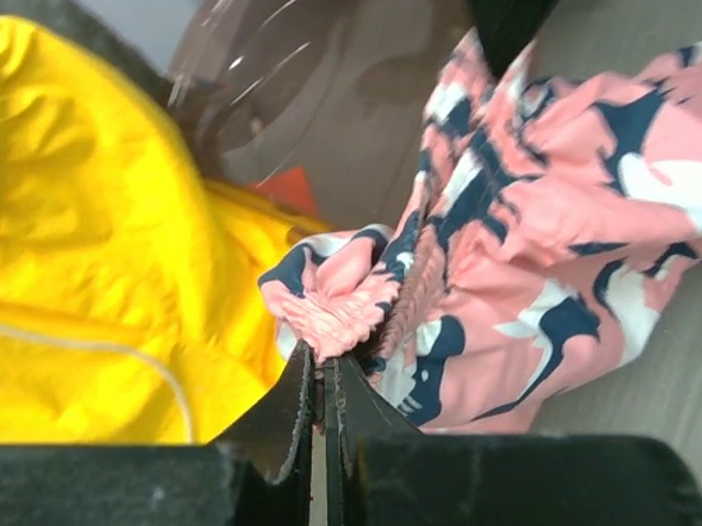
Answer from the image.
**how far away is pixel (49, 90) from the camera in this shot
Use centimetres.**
37.7 centimetres

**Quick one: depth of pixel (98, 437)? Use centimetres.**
42.9 centimetres

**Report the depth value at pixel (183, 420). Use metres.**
0.505 metres

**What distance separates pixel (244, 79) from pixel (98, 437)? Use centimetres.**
46.7 centimetres

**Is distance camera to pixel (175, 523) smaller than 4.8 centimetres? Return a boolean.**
true

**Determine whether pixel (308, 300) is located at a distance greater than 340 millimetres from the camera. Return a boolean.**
false

